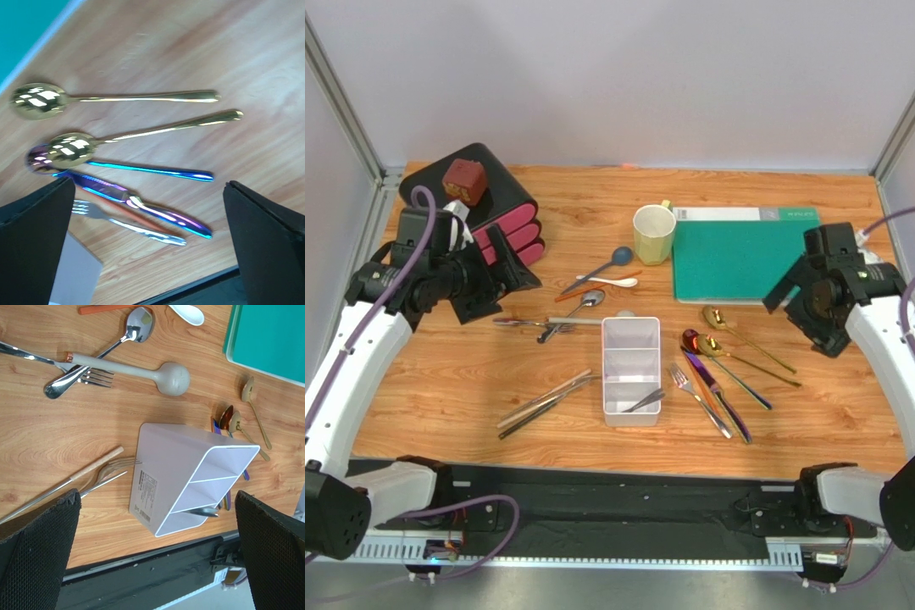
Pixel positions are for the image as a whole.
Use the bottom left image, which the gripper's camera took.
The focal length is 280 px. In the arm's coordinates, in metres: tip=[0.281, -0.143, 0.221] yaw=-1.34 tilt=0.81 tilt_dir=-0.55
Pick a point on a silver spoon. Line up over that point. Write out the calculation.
Silver spoon: at (140, 326)
Where the gripper would land: (46, 426)
Error right in the picture ~ 0.124 m
Error up in the picture ~ 0.113 m
Picture right, in the arm's axes = (cos(yaw), sin(yaw)) = (cos(-1.34), sin(-1.34)) = (0.229, -0.973)
Picture up, in the arm's axes = (-sin(yaw), cos(yaw)) = (0.973, 0.229)
Move = error right * picture right + error up * picture up = 0.124 * (0.229, -0.973) + 0.113 * (0.973, 0.229) = (0.138, -0.095) m
Goal = tip + move = (0.281, -0.143) + (0.138, -0.095) = (0.419, -0.238) m
Length of the move = sqrt(0.138**2 + (-0.095)**2) = 0.168 m
Lined up to begin with (within 0.02 m)? 0.168 >= 0.02, so no
